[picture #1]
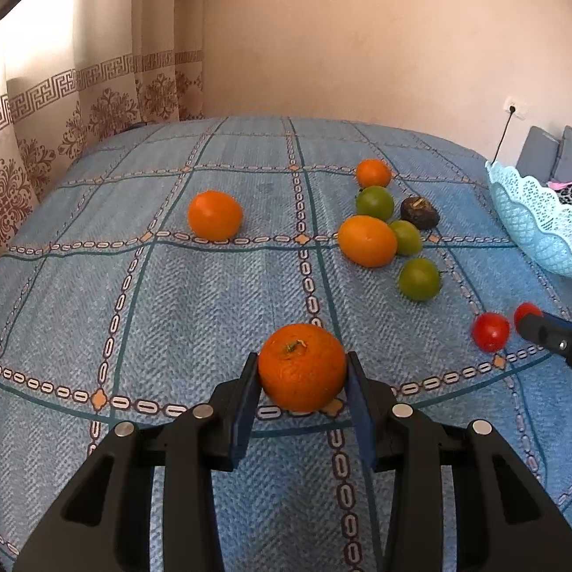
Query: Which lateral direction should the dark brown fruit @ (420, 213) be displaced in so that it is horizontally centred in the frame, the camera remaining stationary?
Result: Left.
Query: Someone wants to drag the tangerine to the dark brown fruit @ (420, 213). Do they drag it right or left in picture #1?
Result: Right.
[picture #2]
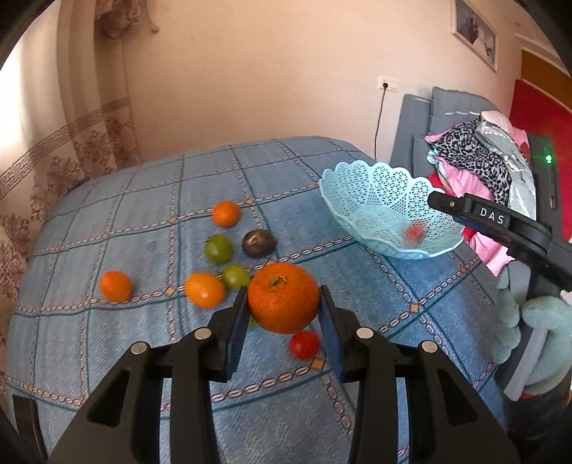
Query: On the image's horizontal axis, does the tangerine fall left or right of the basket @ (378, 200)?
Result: Left.
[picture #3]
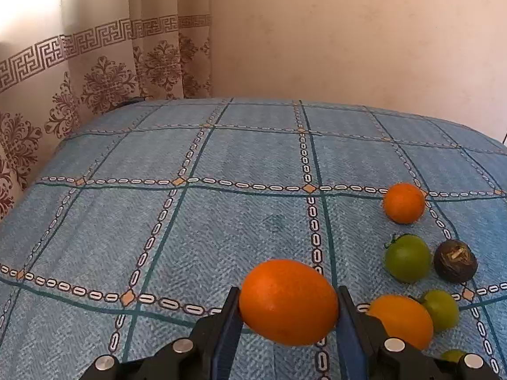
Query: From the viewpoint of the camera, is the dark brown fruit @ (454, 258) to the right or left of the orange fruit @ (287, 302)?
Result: Right.
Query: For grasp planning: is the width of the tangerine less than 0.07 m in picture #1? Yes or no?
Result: Yes.
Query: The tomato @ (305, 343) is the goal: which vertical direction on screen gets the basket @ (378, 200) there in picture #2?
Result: Down.
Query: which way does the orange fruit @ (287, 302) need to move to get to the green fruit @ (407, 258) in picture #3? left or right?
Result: Right.
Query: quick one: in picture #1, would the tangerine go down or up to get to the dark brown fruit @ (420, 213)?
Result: Up.
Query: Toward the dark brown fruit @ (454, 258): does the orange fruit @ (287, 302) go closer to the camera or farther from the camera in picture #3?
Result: Farther.
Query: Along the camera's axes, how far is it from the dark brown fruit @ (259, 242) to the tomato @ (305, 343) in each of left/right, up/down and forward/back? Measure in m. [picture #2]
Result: Right by 0.047 m, down by 0.085 m, back by 0.086 m.
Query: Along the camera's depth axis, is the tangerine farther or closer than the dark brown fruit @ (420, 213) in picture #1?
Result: Closer.
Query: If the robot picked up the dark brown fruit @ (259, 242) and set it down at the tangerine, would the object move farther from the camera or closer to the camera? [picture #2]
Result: Closer.
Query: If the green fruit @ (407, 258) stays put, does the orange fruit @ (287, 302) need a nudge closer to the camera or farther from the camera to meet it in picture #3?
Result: Farther.
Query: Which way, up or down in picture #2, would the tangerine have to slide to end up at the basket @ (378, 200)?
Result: Up.
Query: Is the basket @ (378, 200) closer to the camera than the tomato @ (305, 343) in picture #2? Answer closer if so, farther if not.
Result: Farther.
